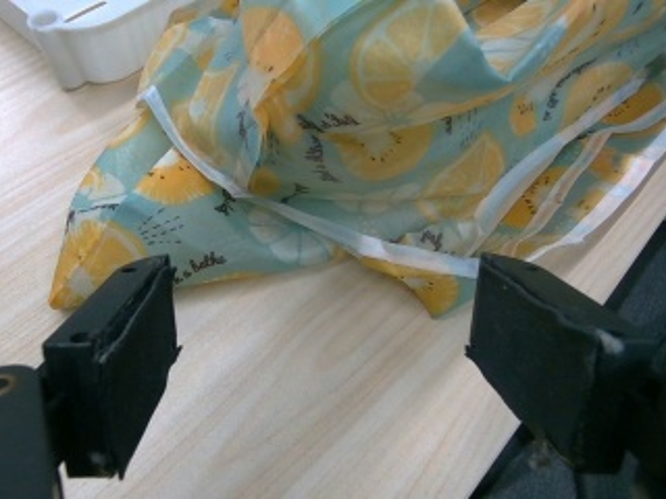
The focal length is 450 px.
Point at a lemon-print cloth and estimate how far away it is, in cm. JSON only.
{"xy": [471, 134], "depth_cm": 17.0}
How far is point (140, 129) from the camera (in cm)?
19.8
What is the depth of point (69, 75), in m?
0.236
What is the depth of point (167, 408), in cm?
15.9
